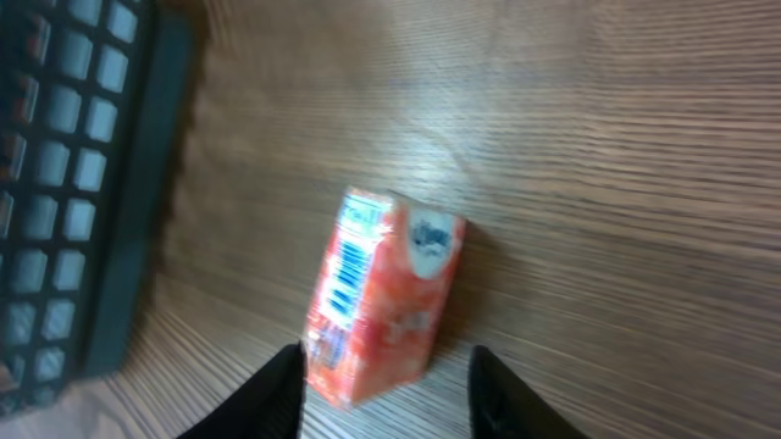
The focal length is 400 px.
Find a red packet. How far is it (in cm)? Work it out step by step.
Location: (394, 245)
Opposite edges: (346, 406), (408, 201)
Apparent size = √((408 - 346)² + (406 - 201)²) = 214 px
True size ≈ 7.3 cm
Distance from the camera = focal length × true size / apparent size = 400 × 7.3 / 214 = 13.6 cm
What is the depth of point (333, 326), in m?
0.140
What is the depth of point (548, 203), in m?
0.151
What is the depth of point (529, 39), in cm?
16.4
